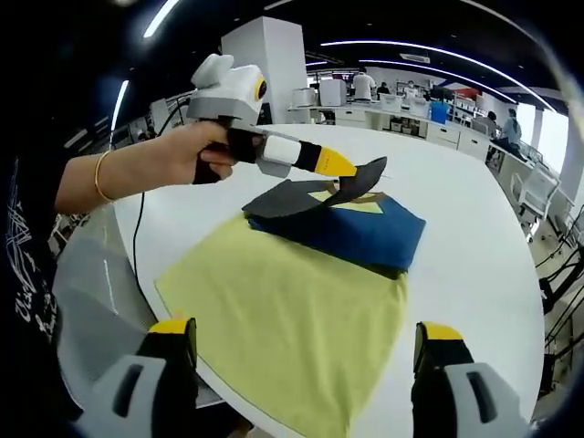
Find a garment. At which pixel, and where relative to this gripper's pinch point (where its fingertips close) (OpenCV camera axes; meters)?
(351, 227), offset (0.074, -0.064, 0.192)

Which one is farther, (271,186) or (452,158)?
(452,158)

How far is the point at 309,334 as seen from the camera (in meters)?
0.197

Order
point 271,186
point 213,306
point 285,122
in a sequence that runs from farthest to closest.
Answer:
point 285,122 > point 271,186 > point 213,306

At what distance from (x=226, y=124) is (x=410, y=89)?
6.147m

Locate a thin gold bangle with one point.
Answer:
(99, 178)

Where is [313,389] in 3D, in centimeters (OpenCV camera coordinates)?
(1.2, 16.0, 14.9)

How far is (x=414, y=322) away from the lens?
7.25 inches

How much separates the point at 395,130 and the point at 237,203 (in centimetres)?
472.1

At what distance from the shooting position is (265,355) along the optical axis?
182 mm

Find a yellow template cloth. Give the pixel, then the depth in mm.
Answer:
[292, 328], 204 mm

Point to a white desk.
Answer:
[474,246]

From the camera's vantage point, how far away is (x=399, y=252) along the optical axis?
261mm

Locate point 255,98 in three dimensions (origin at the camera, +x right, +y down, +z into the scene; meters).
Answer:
(-0.045, -0.130, 0.148)

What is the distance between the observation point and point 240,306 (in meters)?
0.231

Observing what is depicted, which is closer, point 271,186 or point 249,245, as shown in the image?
point 249,245

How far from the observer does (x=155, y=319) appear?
0.217m

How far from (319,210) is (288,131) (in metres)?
0.787

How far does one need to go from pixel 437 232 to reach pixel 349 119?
2.295 metres

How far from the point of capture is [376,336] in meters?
0.183

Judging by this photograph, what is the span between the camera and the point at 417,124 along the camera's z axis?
3336 millimetres
